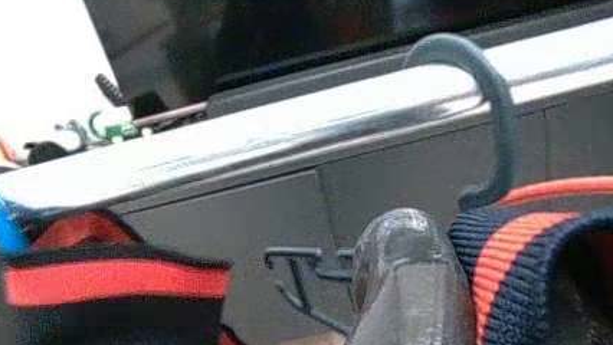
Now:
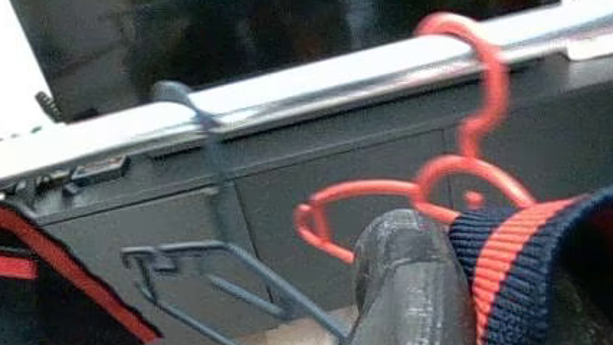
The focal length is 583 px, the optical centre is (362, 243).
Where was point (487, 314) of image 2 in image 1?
on the gripper
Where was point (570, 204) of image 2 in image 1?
on the gripper
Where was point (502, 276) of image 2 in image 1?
on the gripper
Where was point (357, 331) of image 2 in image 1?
on the gripper
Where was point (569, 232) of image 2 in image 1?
on the gripper
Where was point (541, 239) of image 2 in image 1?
on the gripper
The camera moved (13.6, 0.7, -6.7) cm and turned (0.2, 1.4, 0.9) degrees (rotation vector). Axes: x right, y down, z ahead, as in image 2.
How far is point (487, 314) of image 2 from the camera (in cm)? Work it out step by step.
In image 1: it moves with the camera, so can't triangulate
Depth by eye ≈ 6.3 cm
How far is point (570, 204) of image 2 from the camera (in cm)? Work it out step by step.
In image 1: it moves with the camera, so can't triangulate
Depth by eye ≈ 6.6 cm
